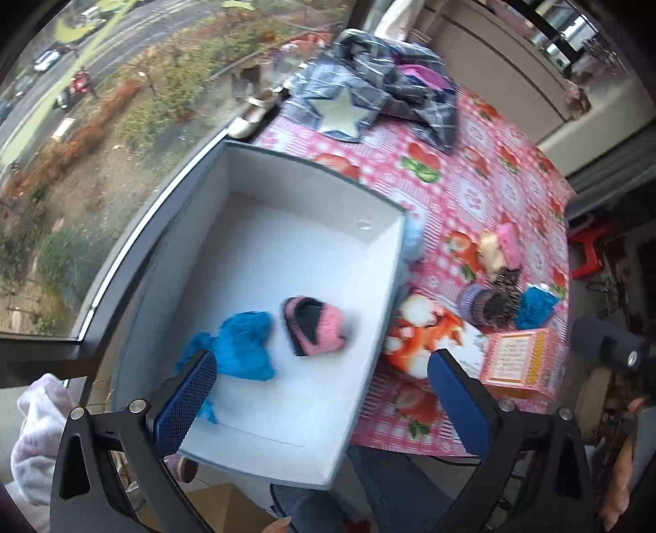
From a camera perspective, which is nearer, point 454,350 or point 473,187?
point 454,350

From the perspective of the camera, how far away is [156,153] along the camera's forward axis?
63.1 centimetres

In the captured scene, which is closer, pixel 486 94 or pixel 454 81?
pixel 454 81

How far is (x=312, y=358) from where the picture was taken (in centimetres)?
28.3

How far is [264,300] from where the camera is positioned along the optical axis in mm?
288

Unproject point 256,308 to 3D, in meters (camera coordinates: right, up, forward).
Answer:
(-0.076, -0.033, 0.284)

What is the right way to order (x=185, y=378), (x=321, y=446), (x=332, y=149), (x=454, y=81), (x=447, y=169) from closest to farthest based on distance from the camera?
(x=185, y=378)
(x=321, y=446)
(x=332, y=149)
(x=447, y=169)
(x=454, y=81)

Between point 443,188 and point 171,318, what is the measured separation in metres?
0.464

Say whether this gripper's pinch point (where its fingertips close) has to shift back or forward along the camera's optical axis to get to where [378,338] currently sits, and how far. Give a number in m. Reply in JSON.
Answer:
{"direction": "forward", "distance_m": 0.082}

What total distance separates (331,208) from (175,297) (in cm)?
20.5

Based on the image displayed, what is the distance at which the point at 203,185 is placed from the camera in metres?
0.207

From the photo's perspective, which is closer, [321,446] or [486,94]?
[321,446]

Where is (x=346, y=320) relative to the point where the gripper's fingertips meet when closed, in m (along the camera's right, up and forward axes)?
(0.030, -0.015, 0.176)

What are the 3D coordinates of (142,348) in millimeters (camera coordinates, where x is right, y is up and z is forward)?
(-166, -64, 183)

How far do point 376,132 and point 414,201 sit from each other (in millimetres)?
148

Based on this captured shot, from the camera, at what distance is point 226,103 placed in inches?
27.57

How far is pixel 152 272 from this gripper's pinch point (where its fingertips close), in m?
0.151

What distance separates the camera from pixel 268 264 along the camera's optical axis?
298 mm

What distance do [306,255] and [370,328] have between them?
127 millimetres

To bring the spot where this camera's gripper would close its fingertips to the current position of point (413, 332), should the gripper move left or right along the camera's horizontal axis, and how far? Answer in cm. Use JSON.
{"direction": "right", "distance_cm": 9.8}

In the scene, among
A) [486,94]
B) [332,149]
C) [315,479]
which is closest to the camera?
[315,479]

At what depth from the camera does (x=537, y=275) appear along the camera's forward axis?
42.2cm

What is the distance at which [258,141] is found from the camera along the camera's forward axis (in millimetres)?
333

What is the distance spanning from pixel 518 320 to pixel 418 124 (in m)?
0.428

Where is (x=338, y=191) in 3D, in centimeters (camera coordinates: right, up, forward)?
(1.8, 9.4, 25.6)

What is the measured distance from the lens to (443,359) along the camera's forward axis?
3.63 inches

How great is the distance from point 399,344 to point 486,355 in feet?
0.528
